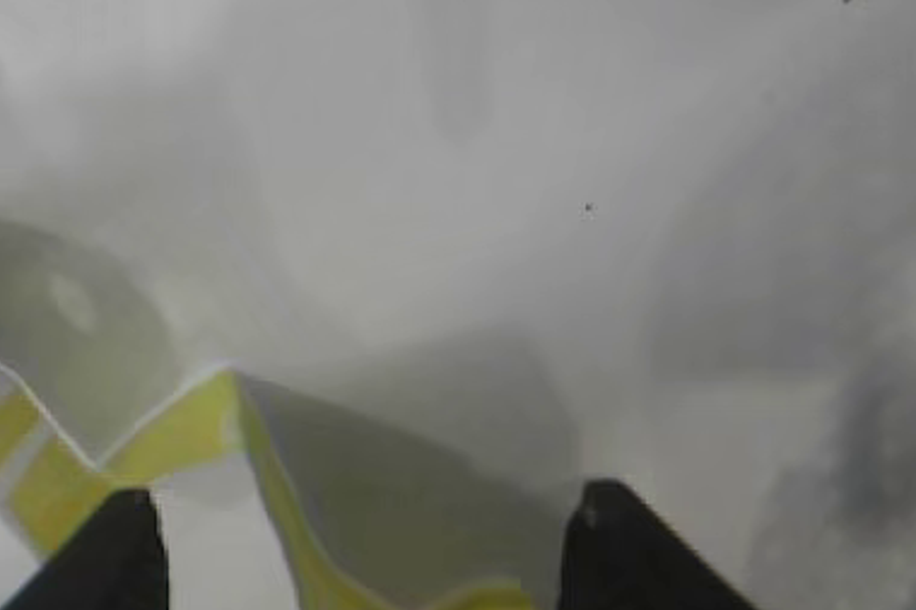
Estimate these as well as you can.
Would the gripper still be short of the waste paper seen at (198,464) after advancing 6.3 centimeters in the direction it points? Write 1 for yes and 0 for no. 0
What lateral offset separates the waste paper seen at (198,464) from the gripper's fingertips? left 2.2 centimeters
